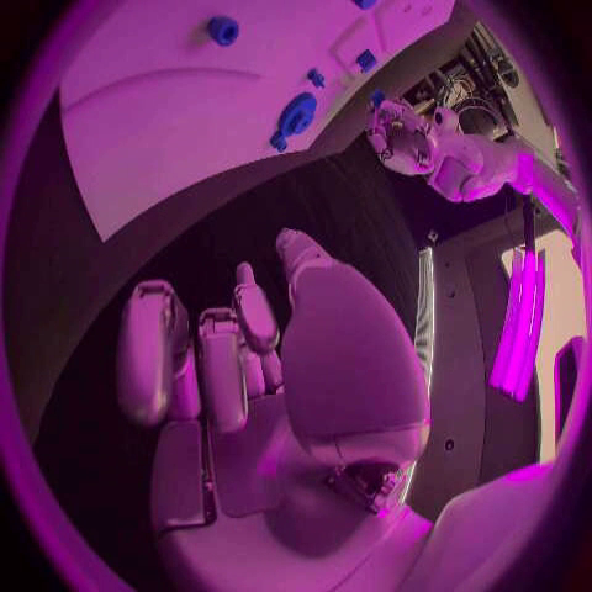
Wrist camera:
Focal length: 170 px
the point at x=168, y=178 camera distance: 119 mm.
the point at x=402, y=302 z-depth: 1561 mm.
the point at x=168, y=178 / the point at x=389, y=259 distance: 1717 mm.
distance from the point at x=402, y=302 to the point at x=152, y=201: 1967 mm.
